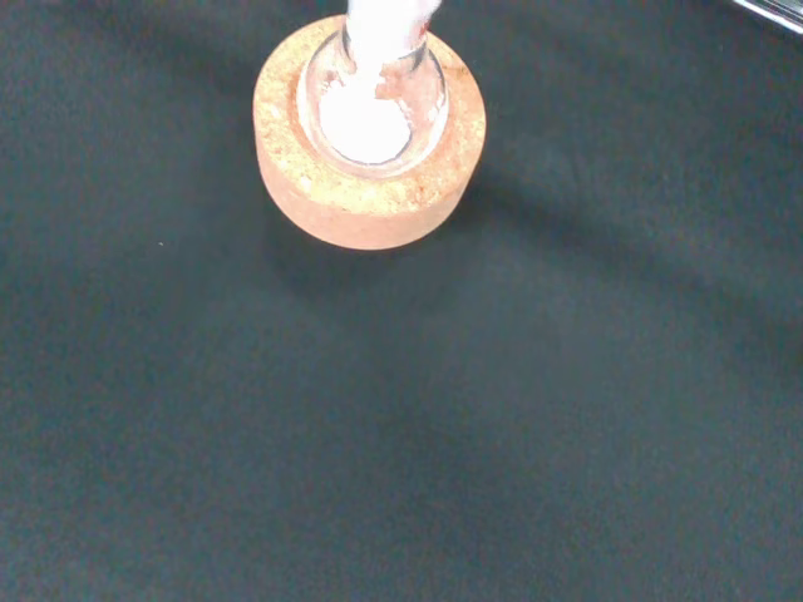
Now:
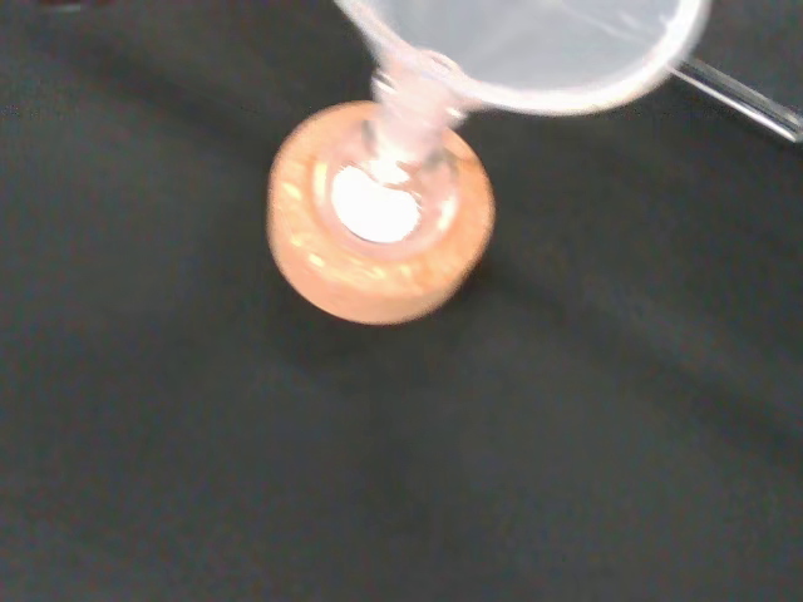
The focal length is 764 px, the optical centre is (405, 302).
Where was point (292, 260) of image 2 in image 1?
[282, 185]
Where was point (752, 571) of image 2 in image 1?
[778, 478]
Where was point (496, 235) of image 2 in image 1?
[492, 148]
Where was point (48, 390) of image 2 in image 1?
[39, 335]
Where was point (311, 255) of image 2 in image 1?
[300, 178]
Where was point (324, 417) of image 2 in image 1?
[325, 347]
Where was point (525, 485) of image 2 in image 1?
[537, 405]
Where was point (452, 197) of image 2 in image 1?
[442, 107]
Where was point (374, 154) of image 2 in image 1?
[356, 66]
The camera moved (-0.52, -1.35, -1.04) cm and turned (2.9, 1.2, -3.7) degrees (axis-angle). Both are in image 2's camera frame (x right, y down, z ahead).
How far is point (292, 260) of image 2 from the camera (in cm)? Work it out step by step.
Same point in image 1: (282, 185)
Lens distortion: small
Without the rotation = (282, 185) rotated by (-2.9, -1.2, 3.7) degrees = (273, 216)
Disparity in y = 216 − 260 = -44 px
Pixels from centre = 216 − 302 = -86 px
Depth = (focal length × move down − pixels from centre × move ahead) ÷ disparity = (764 × (-1.35) − (-86) × (-1.04)) ÷ (-44) = (-1031.4 − 89.44) ÷ (-44) = -1120.84 ÷ (-44) = 25.5 cm
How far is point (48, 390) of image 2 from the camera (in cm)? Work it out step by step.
Same point in image 1: (39, 335)
Lens distortion: small
Without the rotation = (39, 335) rotated by (-2.9, -1.2, 3.7) degrees = (15, 350)
Disparity in y = 350 − 390 = -40 px
Pixels from centre = 350 − 302 = 48 px
Depth = (focal length × move down − pixels from centre × move ahead) ÷ disparity = (764 × (-1.35) − 48 × (-1.04)) ÷ (-40) = (-1031.4 − (-49.92)) ÷ (-40) = -981.48 ÷ (-40) = 24.5 cm
